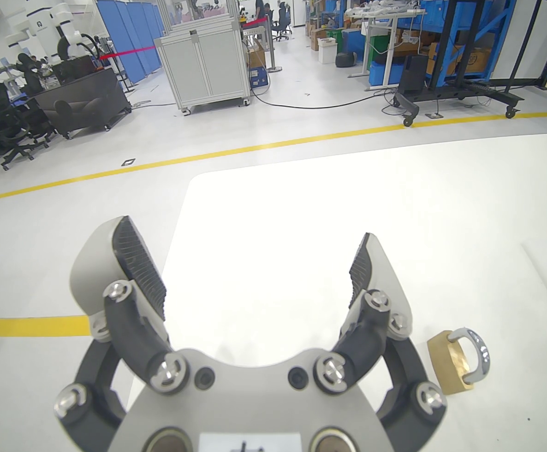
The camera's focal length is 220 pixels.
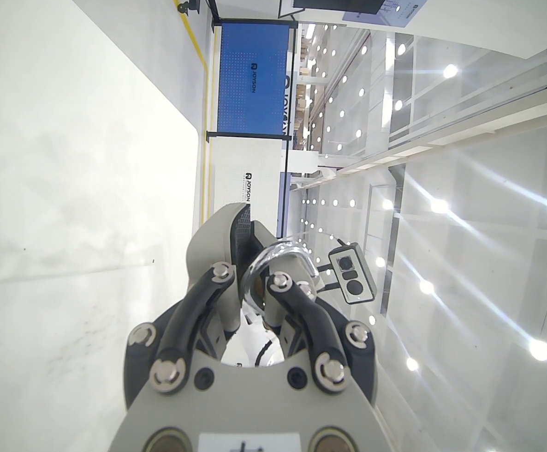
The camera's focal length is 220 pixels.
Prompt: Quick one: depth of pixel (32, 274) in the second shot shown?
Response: 0.6 feet

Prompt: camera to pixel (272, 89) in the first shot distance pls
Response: 10.4 feet

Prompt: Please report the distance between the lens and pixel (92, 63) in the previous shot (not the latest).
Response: 9.5 feet

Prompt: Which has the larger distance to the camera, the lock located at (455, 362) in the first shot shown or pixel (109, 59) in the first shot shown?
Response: pixel (109, 59) in the first shot shown

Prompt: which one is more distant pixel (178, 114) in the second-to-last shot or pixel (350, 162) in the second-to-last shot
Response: pixel (178, 114) in the second-to-last shot

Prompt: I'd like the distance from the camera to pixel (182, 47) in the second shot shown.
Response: 6.4 feet

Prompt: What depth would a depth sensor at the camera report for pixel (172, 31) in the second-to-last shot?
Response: 7.6 feet

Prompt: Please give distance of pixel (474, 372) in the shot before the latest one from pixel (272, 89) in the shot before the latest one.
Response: 12.0 feet

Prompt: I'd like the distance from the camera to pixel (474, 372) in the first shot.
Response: 0.6 feet

